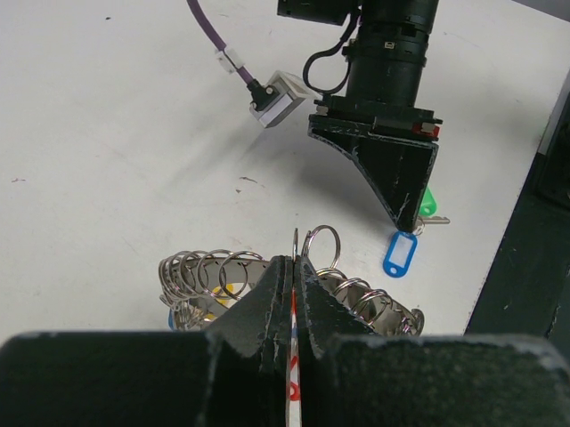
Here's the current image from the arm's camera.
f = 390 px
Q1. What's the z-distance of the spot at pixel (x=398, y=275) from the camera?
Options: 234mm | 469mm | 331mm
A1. 331mm

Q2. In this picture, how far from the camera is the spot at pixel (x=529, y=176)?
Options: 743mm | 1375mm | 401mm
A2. 401mm

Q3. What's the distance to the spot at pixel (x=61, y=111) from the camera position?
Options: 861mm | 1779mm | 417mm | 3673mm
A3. 417mm

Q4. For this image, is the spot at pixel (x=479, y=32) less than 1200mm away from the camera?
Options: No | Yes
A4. Yes

